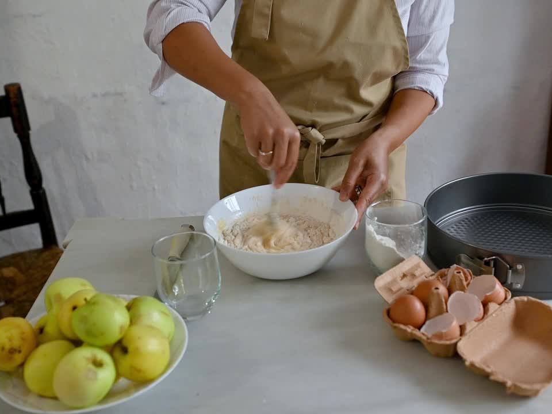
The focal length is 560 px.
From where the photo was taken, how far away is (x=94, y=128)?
2027 millimetres

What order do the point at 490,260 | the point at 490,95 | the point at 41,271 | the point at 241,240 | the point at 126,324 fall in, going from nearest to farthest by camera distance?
1. the point at 126,324
2. the point at 490,260
3. the point at 241,240
4. the point at 41,271
5. the point at 490,95

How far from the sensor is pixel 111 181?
213 centimetres

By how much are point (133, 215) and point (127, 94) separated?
0.49m

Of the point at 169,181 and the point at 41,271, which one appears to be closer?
the point at 41,271

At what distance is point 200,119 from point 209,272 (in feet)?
4.07

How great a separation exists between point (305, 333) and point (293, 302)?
0.28 feet

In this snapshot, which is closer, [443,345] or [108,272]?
[443,345]

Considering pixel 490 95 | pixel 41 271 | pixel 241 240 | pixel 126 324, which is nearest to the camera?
pixel 126 324

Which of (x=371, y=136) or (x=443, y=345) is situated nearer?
(x=443, y=345)

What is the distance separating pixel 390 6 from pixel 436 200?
0.41 metres

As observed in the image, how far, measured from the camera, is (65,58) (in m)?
1.92

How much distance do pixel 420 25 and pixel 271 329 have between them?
76 centimetres

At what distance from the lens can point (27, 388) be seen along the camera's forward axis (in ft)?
2.47

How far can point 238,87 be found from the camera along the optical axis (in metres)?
1.01

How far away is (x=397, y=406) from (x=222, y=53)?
27.1 inches

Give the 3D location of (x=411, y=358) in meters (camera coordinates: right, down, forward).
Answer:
(0.20, 0.22, 0.82)

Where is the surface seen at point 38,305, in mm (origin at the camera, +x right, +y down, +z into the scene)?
(-417, 173, 987)

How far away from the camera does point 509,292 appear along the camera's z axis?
86cm

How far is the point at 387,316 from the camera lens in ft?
2.81

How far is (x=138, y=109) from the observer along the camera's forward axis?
6.62 ft

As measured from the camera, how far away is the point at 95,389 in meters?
0.69

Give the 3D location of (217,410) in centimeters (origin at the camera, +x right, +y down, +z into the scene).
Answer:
(-8, 27, 75)
